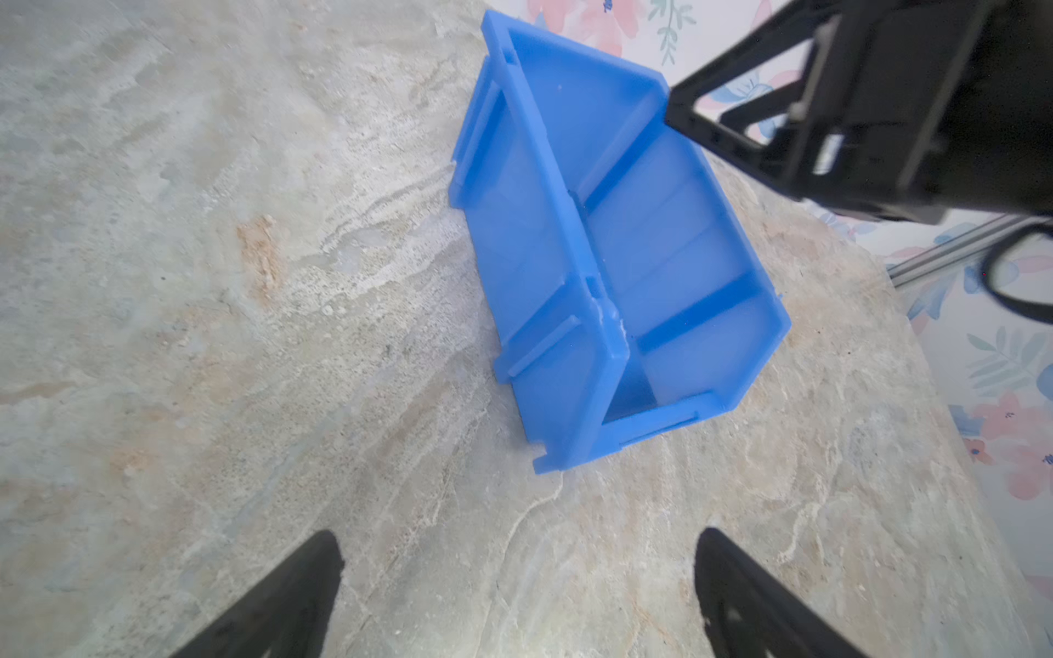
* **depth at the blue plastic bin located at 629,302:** 317 mm
